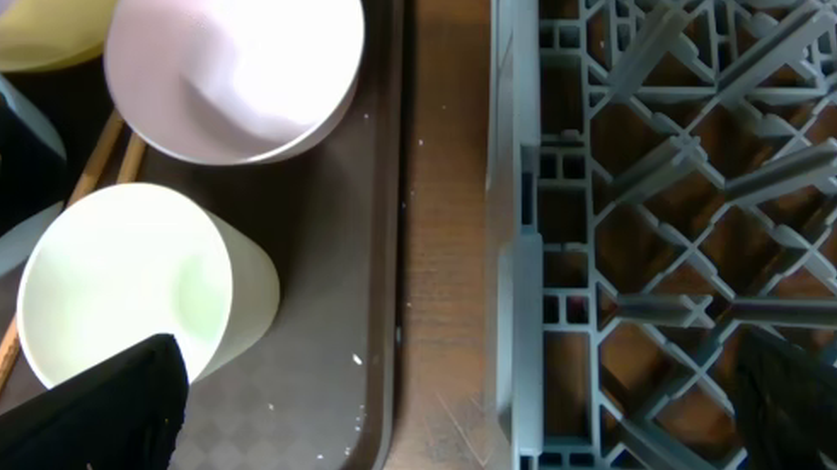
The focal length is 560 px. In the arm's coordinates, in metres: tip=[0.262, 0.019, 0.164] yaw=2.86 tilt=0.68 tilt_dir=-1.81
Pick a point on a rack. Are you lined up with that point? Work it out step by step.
Rack: at (725, 130)
Going straight down, the gripper lands at: (460, 343)
Error right in the image: about 0.132 m
Error up in the image: about 0.103 m
Image right, in the arm's axes = (cos(yaw), sin(yaw)) = (cos(2.86), sin(2.86)) = (-0.961, 0.278)
Image up, in the arm's axes = (-sin(yaw), cos(yaw)) = (-0.278, -0.961)
Move = error right * image right + error up * image up = 0.132 * (-0.961, 0.278) + 0.103 * (-0.278, -0.961) = (-0.155, -0.062) m
Target = tip + move = (0.262, 0.019) + (-0.155, -0.062) = (0.107, -0.043) m
Length of the move = sqrt((-0.155)^2 + (-0.062)^2) = 0.167 m
Lined up (within 0.02 m)? 0.167 >= 0.02, so no
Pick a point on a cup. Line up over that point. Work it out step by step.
Cup: at (130, 298)
Going straight down, the gripper lands at: (460, 343)
Error right in the image: about -0.133 m
Error up in the image: about 0.018 m
Image right, in the arm's axes = (cos(yaw), sin(yaw)) = (cos(2.86), sin(2.86)) = (-0.961, 0.278)
Image up, in the arm's axes = (-sin(yaw), cos(yaw)) = (-0.278, -0.961)
Move = error right * image right + error up * image up = -0.133 * (-0.961, 0.278) + 0.018 * (-0.278, -0.961) = (0.123, -0.054) m
Target = tip + move = (0.262, 0.019) + (0.123, -0.054) = (0.385, -0.035) m
Length of the move = sqrt(0.123^2 + (-0.054)^2) = 0.134 m
Lined up before the move (within 0.02 m)? 0.134 >= 0.02, so no
